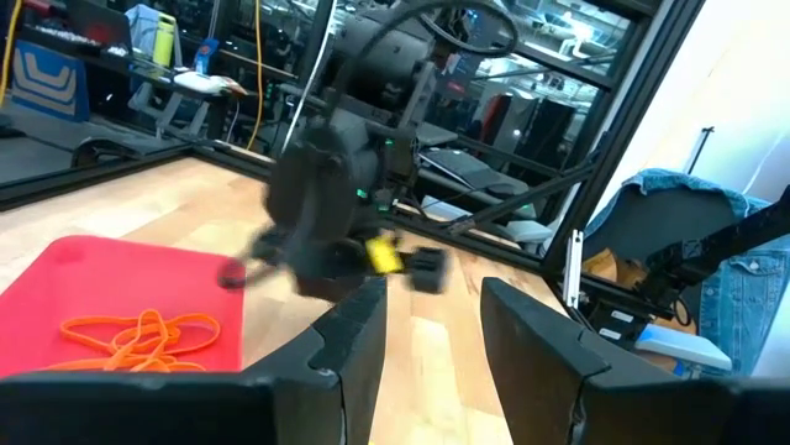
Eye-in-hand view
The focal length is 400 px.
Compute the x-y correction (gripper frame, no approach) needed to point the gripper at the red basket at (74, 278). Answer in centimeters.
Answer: left by 24.6 centimeters, then down by 7.8 centimeters
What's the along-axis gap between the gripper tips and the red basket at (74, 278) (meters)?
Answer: 0.160 meters
